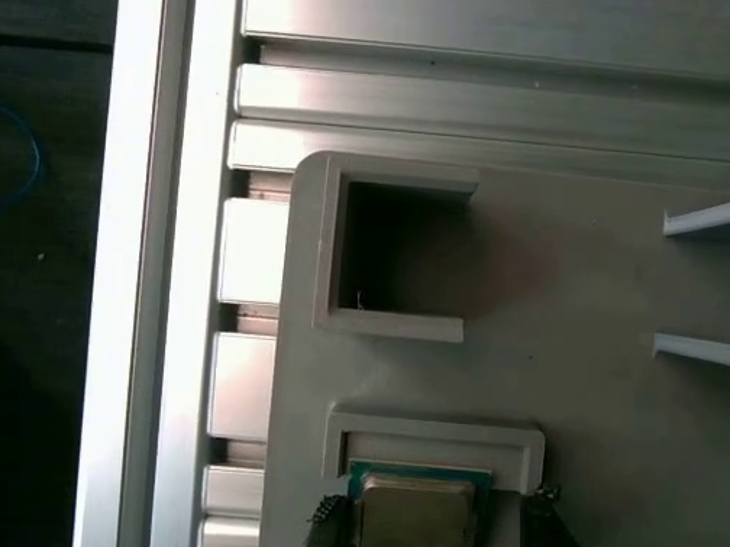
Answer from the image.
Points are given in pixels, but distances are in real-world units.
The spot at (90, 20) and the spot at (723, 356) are 1206 mm apart.
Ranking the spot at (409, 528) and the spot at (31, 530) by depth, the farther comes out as the spot at (31, 530).
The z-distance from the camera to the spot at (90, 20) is 1070 mm.
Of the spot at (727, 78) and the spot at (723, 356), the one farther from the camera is the spot at (727, 78).
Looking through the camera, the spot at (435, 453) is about 153 mm away.
